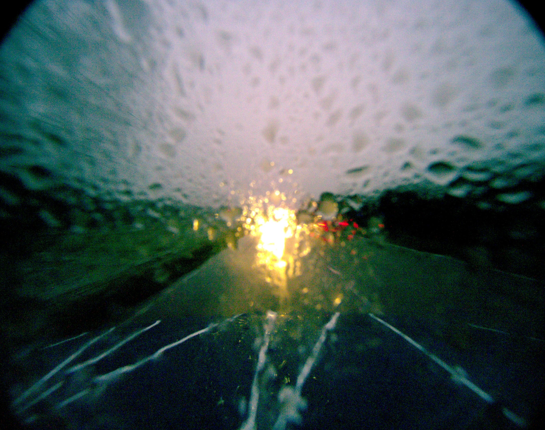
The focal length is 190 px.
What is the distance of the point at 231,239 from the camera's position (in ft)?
45.3

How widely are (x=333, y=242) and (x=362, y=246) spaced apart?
4.54 ft

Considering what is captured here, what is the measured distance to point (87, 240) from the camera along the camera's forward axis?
43.8m

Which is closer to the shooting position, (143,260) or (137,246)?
(143,260)

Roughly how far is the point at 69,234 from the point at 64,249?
39720 mm

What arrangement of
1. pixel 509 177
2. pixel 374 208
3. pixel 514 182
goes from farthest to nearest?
pixel 374 208 > pixel 509 177 > pixel 514 182

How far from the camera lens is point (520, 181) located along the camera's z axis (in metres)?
10.4

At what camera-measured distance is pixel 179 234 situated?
2149 inches

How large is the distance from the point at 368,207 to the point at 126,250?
117 feet

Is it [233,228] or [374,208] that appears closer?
[374,208]

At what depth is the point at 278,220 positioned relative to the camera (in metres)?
24.0

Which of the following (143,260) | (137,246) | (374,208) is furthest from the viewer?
(137,246)

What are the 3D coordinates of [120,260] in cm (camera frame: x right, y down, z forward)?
(-1772, 504, 2218)

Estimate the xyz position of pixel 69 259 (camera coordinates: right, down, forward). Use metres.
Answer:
(-25.15, 5.25, 23.56)

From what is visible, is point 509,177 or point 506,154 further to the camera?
point 506,154

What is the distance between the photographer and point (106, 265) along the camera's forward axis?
20.2m

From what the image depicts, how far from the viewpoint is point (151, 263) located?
66.6 ft

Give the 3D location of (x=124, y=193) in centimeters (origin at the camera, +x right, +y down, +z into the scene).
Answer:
(-636, -100, 816)

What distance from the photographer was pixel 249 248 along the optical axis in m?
9.95

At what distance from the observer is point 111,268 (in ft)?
62.4

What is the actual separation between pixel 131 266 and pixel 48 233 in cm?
1641

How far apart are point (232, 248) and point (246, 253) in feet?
5.77

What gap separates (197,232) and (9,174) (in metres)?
57.3
